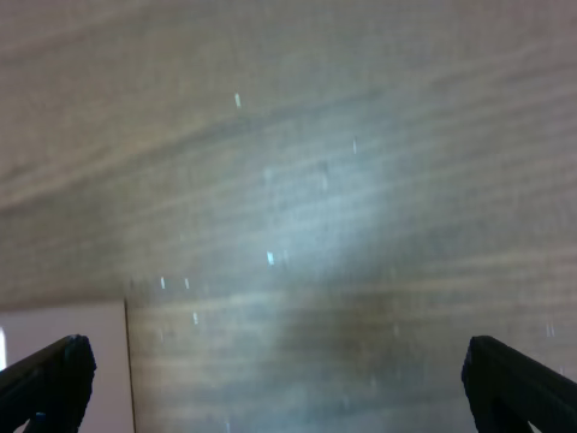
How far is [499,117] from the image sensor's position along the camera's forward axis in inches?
9.68

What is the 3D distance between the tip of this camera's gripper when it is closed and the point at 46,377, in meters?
0.05

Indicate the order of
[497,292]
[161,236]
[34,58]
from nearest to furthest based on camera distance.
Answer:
1. [497,292]
2. [161,236]
3. [34,58]

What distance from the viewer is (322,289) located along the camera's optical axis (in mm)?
250

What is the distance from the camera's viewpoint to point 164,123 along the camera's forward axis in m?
0.27

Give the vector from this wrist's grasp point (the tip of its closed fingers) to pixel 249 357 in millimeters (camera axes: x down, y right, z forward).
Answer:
(57, -21, 157)

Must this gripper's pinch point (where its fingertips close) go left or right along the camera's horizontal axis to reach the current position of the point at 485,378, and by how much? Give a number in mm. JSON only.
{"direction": "right", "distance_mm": 47}

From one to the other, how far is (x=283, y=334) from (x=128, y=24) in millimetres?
249

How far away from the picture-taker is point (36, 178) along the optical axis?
0.28 metres

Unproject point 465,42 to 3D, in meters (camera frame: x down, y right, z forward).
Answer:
(-0.111, 0.113, 0.252)

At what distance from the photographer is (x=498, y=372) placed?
8.2cm

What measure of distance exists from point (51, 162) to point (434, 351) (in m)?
0.29

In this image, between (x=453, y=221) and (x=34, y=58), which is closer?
(x=453, y=221)

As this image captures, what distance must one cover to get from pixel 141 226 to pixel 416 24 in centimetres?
22.9

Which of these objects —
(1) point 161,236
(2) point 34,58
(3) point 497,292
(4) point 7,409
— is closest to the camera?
(4) point 7,409

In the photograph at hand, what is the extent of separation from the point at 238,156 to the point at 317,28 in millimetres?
103

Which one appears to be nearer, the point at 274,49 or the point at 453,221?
the point at 453,221

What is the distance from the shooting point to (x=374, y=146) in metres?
0.25

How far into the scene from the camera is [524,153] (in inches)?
9.54

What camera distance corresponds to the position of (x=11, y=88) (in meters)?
0.29

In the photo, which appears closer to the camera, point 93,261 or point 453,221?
point 453,221

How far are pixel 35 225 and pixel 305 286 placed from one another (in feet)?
0.67

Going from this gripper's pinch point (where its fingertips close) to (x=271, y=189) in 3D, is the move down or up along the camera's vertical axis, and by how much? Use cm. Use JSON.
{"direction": "up", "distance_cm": 5.2}

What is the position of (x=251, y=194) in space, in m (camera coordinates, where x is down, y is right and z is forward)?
(-0.015, -0.025, 0.261)

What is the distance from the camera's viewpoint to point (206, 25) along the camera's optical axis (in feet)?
0.90

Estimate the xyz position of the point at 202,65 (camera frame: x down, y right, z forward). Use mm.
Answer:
(-107, -61, 273)

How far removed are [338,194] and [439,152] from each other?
0.07m
